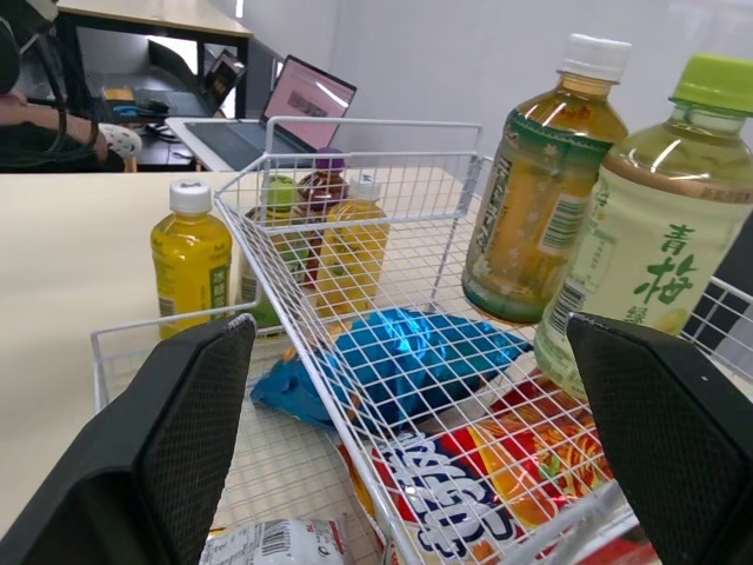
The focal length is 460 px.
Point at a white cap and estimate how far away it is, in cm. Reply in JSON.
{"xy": [594, 58], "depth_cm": 20.9}
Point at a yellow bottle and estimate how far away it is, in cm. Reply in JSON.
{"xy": [192, 244], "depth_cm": 37.2}
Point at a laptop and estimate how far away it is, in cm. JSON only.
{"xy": [307, 91], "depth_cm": 122.1}
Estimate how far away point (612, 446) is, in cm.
8.5
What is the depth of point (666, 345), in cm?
7.5
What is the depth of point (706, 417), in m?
0.062
